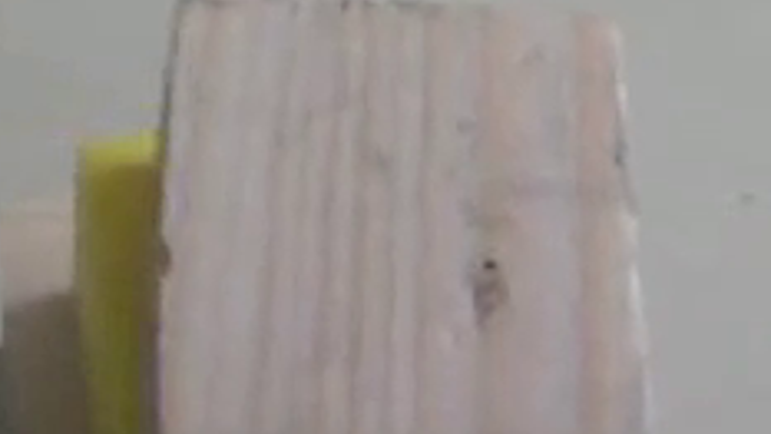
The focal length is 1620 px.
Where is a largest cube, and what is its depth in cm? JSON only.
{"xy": [398, 339], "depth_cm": 16.1}
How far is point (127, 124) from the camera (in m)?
0.37
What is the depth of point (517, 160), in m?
0.17
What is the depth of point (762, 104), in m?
0.40
